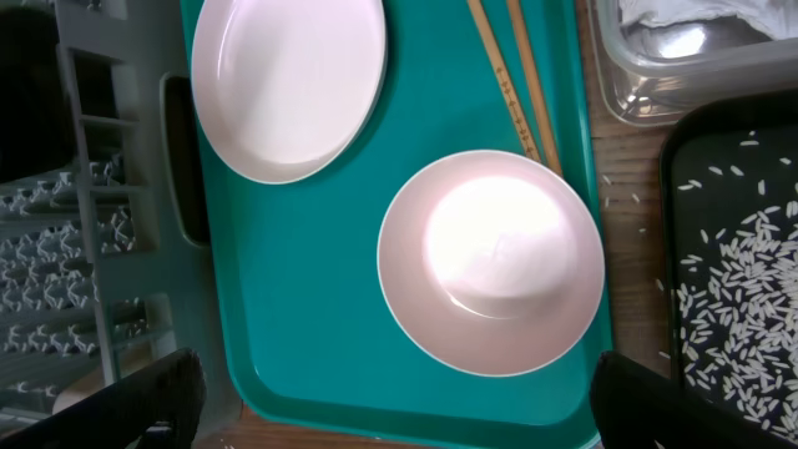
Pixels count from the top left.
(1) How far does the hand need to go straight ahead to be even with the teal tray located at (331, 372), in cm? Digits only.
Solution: 16.8
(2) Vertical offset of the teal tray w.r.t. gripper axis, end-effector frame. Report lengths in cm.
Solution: 16.8 down
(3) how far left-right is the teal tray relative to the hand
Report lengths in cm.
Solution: 5.2 left
